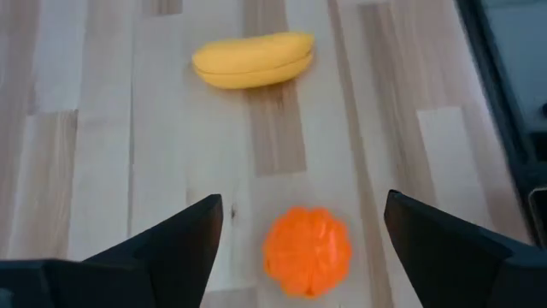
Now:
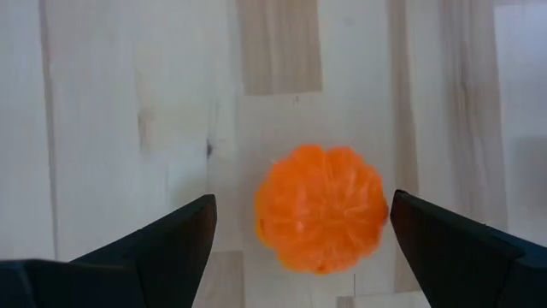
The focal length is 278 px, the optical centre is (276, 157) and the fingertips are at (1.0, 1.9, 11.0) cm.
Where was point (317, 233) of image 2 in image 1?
[302, 263]
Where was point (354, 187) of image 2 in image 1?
[323, 232]
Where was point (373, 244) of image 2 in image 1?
[343, 272]
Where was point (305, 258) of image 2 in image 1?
[296, 282]
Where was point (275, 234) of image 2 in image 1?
[276, 267]
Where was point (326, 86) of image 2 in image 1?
[309, 167]
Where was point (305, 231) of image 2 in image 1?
[295, 262]
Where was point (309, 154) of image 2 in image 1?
[296, 212]
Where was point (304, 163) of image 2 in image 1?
[292, 218]
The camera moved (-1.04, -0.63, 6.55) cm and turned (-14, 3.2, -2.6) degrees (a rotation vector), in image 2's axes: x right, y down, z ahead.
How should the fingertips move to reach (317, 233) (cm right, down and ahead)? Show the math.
Same point in image 1: (302, 263)
Lens distortion: small
Corrected for the turn = (302, 263) rotated by (14, -3.2, 2.6) degrees = (282, 191)
Parallax in y = 191 − 233 = -42 px
Pixels from centre = 191 − 157 = 34 px
Depth = (focal length × move down − pixels from centre × move ahead) / parallax = (278 × (-0.63) − 34 × 6.55) / (-42) = (-175.14 − 222.7) / (-42) = -397.84 / (-42) = 9.5 cm
Right of the camera = (x − centre x) × depth / focal length = (317 − 276) × 9.5 / 278 = 1.4 cm
Down from the camera = (y − centre y) × depth / focal length = (233 − 157) × 9.5 / 278 = 2.6 cm
Offset = (right, down, depth) − fingertips = (1.4, 2.6, 9.5) − (1.0, 1.9, 11.0) = (0.4, 0.7, -1.5) cm
Is that point where the fingertips would close? yes
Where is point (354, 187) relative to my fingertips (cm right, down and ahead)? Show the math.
Same point in image 1: (323, 232)
Lens distortion: small
Corrected for the turn = (323, 232) rotated by (14, -3.2, 2.6) degrees = (304, 164)
Parallax in x = 304 − 354 = -50 px
Pixels from centre = 304 − 276 = 28 px
Depth = (focal length × move right − pixels from centre × move ahead) / parallax = (278 × (-1.04) − 28 × 6.55) / (-50) = (-289.12 − 183.4) / (-50) = -472.52 / (-50) = 9.5 cm
Right of the camera = (x − centre x) × depth / focal length = (354 − 276) × 9.5 / 278 = 2.7 cm
Down from the camera = (y − centre y) × depth / focal length = (187 − 157) × 9.5 / 278 = 1.0 cm
Offset = (right, down, depth) − fingertips = (2.7, 1.0, 9.5) − (1.0, 1.9, 11.0) = (1.7, -0.9, -1.5) cm
Is that point where the fingertips would close? maybe
